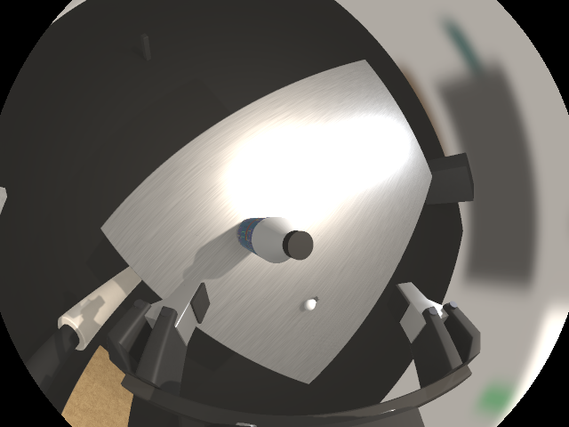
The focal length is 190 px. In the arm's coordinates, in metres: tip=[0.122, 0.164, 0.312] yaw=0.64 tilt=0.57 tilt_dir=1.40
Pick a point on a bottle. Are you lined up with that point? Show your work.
Bottle: at (274, 239)
Going straight down, the gripper lands at: (225, 240)
Gap right in the image ≈ 0.034 m
Gap up in the image ≈ 0.019 m
Image right, in the arm's axes = (cos(yaw), sin(yaw)) = (cos(0.64), sin(0.64)) = (0.802, 0.597)
Image up, in the arm's axes = (-sin(yaw), cos(yaw)) = (-0.597, 0.802)
Move = gap right × image right + gap up × image up = 0.034 × (0.802, 0.597) + 0.019 × (-0.597, 0.802) = (0.016, 0.036) m
Goal = tip + move = (0.122, 0.164) + (0.016, 0.036) = (0.138, 0.200) m
Length of the move = √(0.016² + 0.036²) = 0.039 m
Lined up (within 0.02 m)? 0.039 ≥ 0.02, so no
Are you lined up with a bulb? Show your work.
Bulb: at (310, 303)
Going straight down, the gripper lands at: (225, 240)
Gap right in the image ≈ 0.184 m
Gap up in the image ≈ -0.145 m
Image right, in the arm's axes = (cos(yaw), sin(yaw)) = (cos(0.64), sin(0.64)) = (0.802, 0.597)
Image up, in the arm's axes = (-sin(yaw), cos(yaw)) = (-0.597, 0.802)
Move = gap right × image right + gap up × image up = 0.184 × (0.802, 0.597) + (-0.145) × (-0.597, 0.802) = (0.234, -0.006) m
Goal = tip + move = (0.122, 0.164) + (0.234, -0.006) = (0.356, 0.158) m
Length of the move = √(0.234² + (-0.006)²) = 0.234 m
Lined up (within 0.02 m)? 0.234 ≥ 0.02, so no
